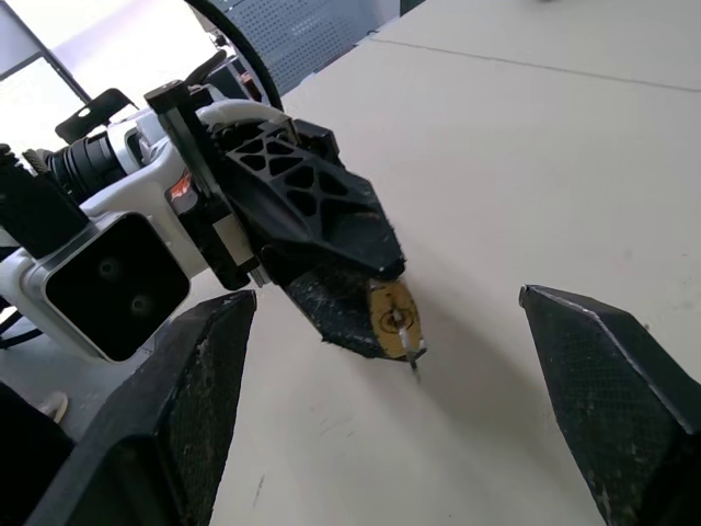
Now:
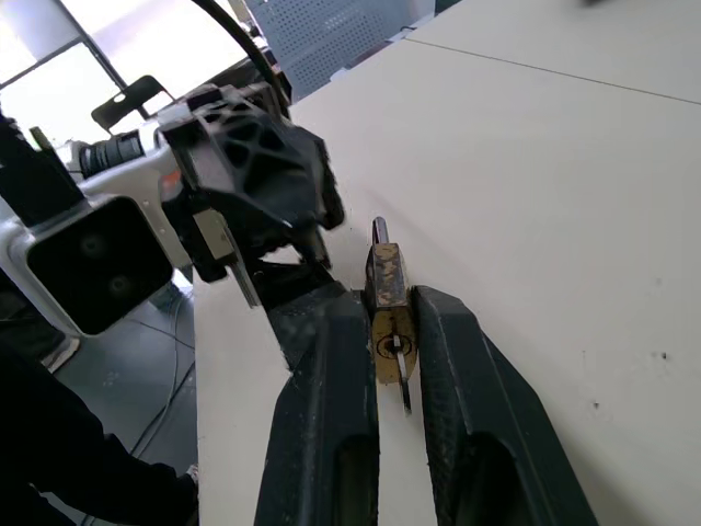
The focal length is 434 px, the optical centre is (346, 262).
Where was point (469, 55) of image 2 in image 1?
[439, 52]
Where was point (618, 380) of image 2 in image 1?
hidden
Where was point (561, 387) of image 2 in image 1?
hidden
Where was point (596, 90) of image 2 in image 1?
[565, 78]
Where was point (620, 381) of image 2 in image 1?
hidden
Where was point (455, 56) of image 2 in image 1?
[425, 54]
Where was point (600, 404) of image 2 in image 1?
hidden
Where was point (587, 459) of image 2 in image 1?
hidden
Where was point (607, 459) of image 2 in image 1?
hidden
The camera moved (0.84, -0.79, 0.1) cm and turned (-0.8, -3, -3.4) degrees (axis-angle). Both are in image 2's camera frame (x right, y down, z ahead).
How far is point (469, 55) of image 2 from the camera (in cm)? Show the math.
Same point in image 1: (439, 52)
Lens distortion: small
With the camera's turn undone = (439, 52) rotated by (0.8, 3, 3.4) degrees = (477, 48)
Shift in x = 477 - 469 = 8 px, too small to triangulate
Depth by eye ~ 48.7 cm
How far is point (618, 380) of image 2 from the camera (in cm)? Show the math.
Same point in image 1: hidden, so can't triangulate
Depth by eye ~ 17.5 cm
